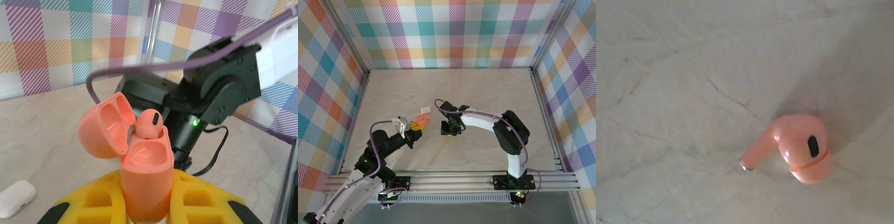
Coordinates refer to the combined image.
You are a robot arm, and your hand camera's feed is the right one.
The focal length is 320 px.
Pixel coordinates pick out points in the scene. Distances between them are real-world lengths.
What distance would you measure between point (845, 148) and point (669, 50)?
0.223 feet

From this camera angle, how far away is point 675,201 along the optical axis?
13.7 cm

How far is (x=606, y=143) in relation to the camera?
14.4 cm

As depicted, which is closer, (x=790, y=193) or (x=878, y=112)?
(x=878, y=112)

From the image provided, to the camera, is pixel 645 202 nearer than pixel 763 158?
No

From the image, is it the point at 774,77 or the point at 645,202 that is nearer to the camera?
the point at 774,77

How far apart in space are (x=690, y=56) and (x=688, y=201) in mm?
61

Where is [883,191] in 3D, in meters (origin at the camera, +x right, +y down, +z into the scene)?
(0.044, 0.025, 0.094)

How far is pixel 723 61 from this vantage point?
0.106 meters

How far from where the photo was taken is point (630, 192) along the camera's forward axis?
5.80 inches

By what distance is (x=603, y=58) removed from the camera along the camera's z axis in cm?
12.9

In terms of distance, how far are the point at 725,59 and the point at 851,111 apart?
0.044 metres

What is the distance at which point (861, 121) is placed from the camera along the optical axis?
0.301 ft

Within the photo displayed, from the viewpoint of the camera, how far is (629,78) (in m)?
0.126

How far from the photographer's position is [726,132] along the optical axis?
114 millimetres

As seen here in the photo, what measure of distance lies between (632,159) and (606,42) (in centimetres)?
4.7

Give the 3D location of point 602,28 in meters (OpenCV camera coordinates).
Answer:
(-0.051, -0.030, 0.125)
